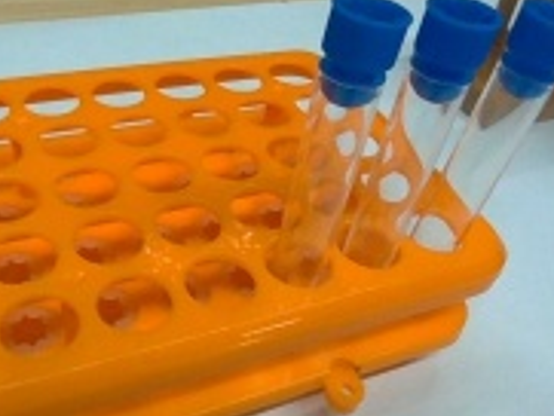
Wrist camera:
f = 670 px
Could you check if the spot at column 322, row 123 is closer to the camera than 7 cm?
=> No.
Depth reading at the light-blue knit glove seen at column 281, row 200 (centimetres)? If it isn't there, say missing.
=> missing
quick q: the orange rack seen at column 44, row 246 under 30 cm from the cam? If it isn't there, say missing.
=> Yes.
Estimate the distance between the camera and the spot at column 445, row 185. Measure in centimetres.
=> Roughly 18.5 cm.
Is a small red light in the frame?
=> No.
